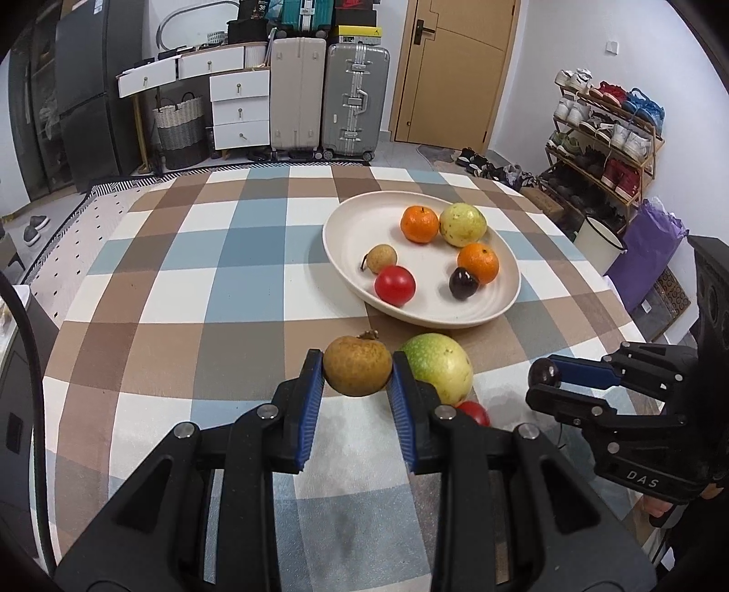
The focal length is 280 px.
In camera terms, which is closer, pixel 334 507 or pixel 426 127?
pixel 334 507

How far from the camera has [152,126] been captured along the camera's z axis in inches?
56.74

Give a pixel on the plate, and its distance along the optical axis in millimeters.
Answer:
(360, 228), 329 millimeters

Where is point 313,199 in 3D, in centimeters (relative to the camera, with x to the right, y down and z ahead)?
(-6.3, -12.5, 39.0)

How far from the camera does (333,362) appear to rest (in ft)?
0.314

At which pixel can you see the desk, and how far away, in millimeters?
(182, 283), 250 millimeters

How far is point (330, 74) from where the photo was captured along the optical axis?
1.327 m

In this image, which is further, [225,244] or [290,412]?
[225,244]

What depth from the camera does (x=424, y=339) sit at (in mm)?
180

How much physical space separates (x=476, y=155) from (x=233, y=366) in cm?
245.4

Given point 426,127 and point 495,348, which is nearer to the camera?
point 495,348

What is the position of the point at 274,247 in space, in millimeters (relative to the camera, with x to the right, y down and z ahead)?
(-93, -44, 305)

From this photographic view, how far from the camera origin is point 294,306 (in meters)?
0.249

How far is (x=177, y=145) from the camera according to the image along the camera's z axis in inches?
58.58

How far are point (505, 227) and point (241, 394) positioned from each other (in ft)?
1.438

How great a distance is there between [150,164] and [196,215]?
2054mm

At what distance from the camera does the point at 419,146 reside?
230.8cm

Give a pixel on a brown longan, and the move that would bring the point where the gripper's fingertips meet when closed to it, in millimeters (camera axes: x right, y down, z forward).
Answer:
[358, 371], offset (1, -5, -38)

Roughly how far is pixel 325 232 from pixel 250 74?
171.6cm

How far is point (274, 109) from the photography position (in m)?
1.484
